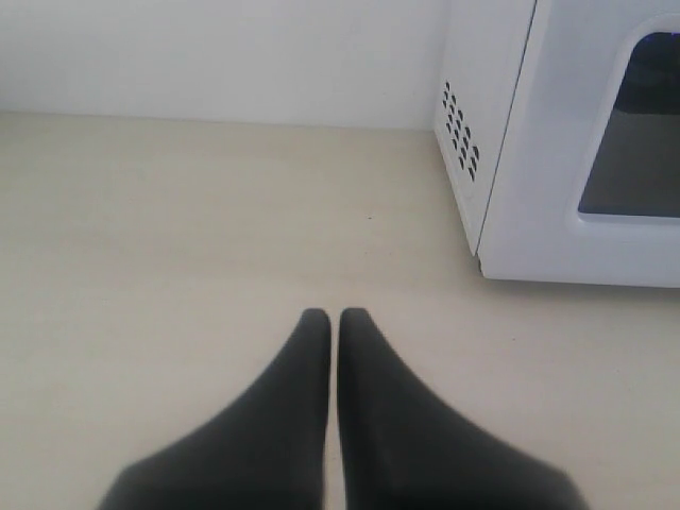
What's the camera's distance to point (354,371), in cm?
8.8 centimeters
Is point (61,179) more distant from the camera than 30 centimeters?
yes
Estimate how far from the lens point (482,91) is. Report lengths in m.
0.434 meters
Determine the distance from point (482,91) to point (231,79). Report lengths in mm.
345 millimeters
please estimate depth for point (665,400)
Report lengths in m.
0.336 meters
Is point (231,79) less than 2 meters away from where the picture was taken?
yes
